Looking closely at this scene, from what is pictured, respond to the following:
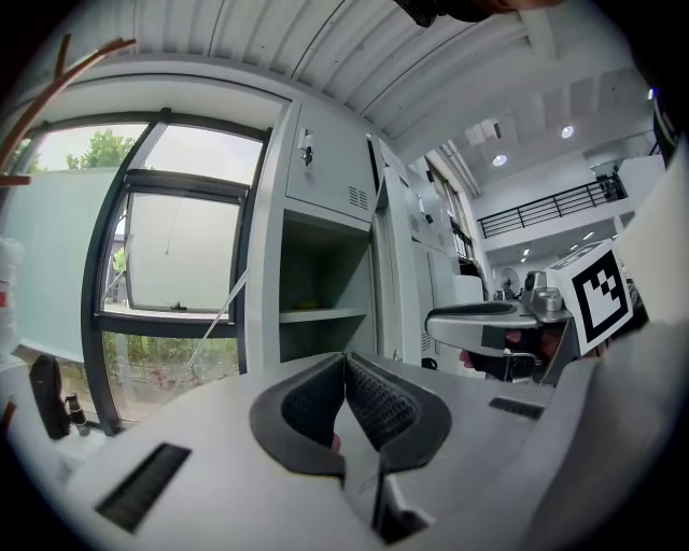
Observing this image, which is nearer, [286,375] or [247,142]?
[286,375]

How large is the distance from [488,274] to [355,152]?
6490 millimetres

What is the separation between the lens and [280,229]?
302 mm

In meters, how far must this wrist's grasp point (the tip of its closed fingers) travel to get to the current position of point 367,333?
0.366

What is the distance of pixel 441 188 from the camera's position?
4082mm

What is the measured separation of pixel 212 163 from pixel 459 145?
5.932 metres

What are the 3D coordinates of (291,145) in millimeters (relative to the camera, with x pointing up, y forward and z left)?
(328, 348, 134)

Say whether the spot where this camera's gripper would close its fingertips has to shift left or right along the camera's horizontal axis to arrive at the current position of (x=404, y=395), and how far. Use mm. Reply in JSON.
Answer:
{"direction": "right", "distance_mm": 19}

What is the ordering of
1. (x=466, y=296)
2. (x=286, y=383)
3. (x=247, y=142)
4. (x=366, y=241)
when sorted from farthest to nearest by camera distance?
(x=247, y=142), (x=466, y=296), (x=366, y=241), (x=286, y=383)

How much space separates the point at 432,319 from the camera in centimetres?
15.1

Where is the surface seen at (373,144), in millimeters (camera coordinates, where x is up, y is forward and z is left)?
(512, 548, -118)

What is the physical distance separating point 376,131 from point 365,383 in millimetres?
2028

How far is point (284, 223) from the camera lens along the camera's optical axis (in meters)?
0.361

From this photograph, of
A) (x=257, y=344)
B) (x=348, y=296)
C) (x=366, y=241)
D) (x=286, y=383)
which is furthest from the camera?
(x=348, y=296)

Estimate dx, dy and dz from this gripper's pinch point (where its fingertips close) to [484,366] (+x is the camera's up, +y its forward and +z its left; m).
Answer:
(-0.054, 0.026, -0.154)

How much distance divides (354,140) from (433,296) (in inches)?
26.89

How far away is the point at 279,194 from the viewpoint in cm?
31.2

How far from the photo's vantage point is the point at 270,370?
77 millimetres

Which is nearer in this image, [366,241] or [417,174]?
[366,241]

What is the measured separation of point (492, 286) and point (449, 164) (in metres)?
4.479

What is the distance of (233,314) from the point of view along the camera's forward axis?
77.7 centimetres

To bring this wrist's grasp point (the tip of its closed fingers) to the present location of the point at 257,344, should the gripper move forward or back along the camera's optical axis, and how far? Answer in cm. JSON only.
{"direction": "forward", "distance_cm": 16.5}

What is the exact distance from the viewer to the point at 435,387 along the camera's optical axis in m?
0.059

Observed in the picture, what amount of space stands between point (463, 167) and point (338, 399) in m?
6.693

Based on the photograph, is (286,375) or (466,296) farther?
(466,296)

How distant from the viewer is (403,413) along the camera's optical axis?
0.185 ft

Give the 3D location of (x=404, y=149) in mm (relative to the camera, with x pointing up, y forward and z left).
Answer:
(1341, 1456, -657)
